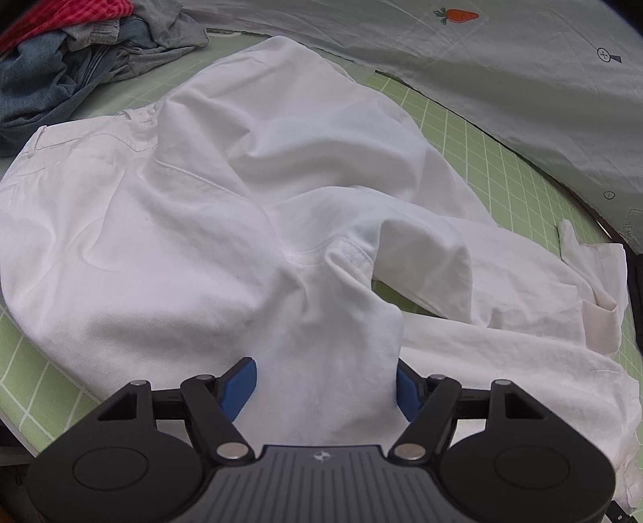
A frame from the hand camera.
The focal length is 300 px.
- Distance between the spot at (x=234, y=46) and the spot at (x=221, y=82) please
Use cm.
- Just about 32.9 cm.
- Distance between the spot at (x=363, y=161) and the spot at (x=496, y=151) please
Use cm.
- Just about 36.1 cm.
- Distance between the spot at (x=507, y=206) and the spot at (x=441, y=417) please
Use cm.
- Just about 37.2 cm.
